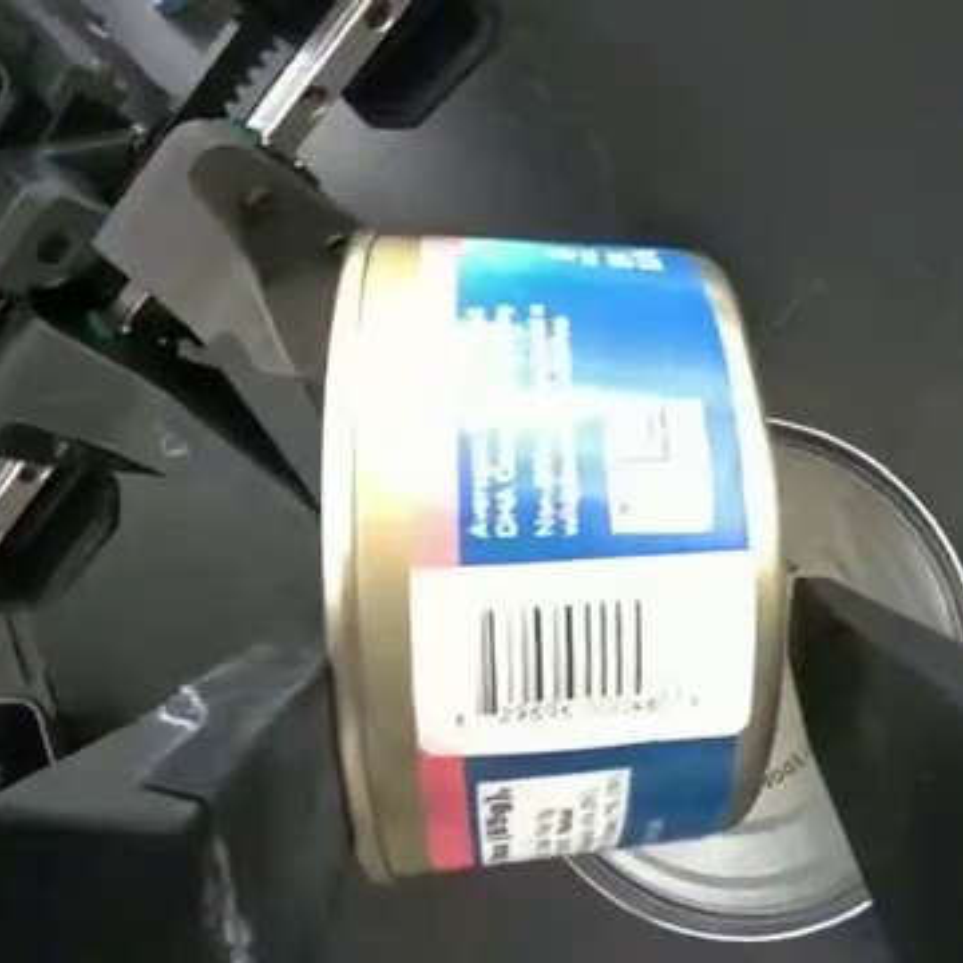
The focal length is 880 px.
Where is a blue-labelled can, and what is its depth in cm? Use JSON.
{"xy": [549, 509], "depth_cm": 8.4}
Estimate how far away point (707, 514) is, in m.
0.087
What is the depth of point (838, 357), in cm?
18.3
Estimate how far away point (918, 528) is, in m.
0.163
